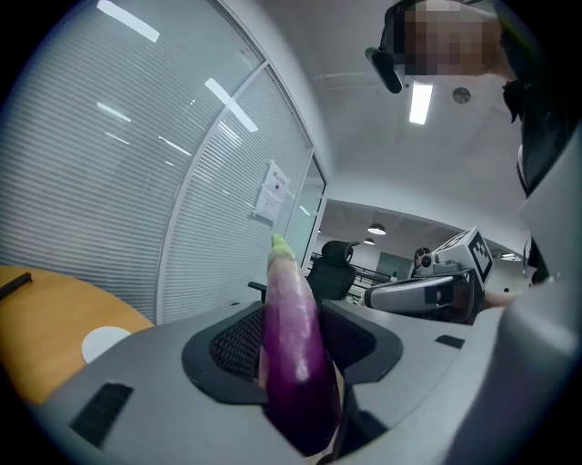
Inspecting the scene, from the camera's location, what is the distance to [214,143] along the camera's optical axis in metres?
0.631

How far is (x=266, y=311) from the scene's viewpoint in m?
0.094

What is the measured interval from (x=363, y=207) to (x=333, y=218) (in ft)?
6.044

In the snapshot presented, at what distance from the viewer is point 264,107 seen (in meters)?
0.822

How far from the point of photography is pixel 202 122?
532 millimetres

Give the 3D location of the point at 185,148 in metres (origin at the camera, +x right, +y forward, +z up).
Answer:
(-0.525, 0.514, 0.421)

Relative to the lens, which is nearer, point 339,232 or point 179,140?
point 179,140

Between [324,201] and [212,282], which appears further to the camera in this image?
[324,201]

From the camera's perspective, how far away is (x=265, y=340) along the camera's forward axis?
0.078 meters

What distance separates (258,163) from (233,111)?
40.4 cm

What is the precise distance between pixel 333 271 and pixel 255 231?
26.56 inches

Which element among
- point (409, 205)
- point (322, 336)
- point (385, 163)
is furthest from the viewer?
point (385, 163)

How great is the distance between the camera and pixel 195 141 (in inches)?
21.51

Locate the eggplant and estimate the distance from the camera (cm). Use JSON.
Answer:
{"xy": [294, 335], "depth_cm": 7.5}

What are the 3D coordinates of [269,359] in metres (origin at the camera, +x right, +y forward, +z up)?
(-0.014, 0.068, -0.079)

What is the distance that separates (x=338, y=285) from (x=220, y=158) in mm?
965

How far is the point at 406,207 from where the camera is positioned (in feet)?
5.990

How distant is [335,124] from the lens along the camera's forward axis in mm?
1852
